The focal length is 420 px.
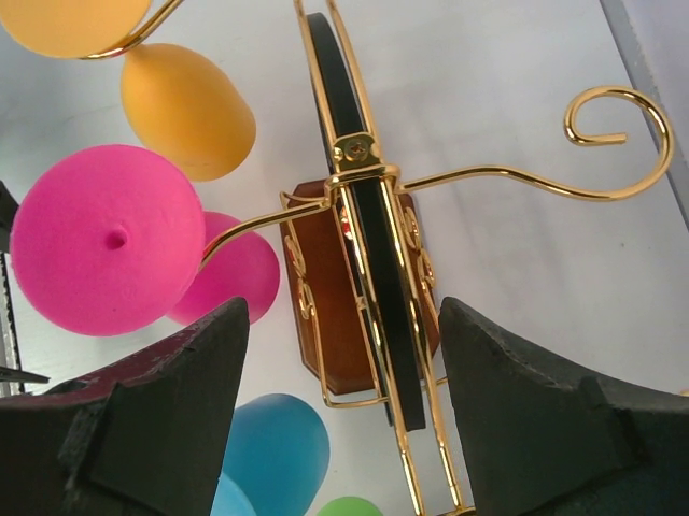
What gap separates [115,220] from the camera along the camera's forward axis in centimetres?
16.5

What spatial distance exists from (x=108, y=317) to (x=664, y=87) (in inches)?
22.25

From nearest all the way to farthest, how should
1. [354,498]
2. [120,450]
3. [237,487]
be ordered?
[120,450]
[237,487]
[354,498]

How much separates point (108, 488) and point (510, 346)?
84mm

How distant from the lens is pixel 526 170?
0.446m

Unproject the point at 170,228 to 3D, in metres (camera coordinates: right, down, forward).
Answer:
(-0.069, -0.011, 0.163)

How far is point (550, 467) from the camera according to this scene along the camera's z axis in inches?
2.75

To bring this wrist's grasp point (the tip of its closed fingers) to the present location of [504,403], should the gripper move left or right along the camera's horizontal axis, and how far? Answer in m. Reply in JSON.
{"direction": "right", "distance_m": 0.035}

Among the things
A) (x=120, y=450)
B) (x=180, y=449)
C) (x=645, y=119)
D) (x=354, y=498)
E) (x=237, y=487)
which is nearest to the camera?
(x=120, y=450)

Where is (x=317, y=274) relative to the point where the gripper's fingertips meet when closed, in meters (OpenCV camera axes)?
(-0.029, 0.000, 0.273)

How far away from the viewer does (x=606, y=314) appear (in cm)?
42.6

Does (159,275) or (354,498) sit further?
(354,498)

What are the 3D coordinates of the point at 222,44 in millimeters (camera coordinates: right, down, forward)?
(-143, -243, 475)

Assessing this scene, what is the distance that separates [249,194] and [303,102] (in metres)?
0.118

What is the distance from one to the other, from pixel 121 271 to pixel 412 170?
1.123 ft

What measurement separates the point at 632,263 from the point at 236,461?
44.1 cm

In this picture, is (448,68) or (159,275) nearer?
(159,275)

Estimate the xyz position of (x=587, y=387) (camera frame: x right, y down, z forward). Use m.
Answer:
(0.042, 0.023, 0.073)

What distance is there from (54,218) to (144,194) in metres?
0.036

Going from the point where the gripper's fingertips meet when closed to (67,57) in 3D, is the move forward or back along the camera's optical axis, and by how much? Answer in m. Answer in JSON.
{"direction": "forward", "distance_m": 0.042}

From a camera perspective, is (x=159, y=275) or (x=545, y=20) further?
(x=545, y=20)

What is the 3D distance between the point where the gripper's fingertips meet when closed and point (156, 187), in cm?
8.7

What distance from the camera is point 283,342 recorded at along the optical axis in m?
0.429

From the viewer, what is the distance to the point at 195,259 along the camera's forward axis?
161 mm

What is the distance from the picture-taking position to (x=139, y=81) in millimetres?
256

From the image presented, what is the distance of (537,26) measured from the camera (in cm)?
46.9

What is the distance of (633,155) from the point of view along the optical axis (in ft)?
1.467
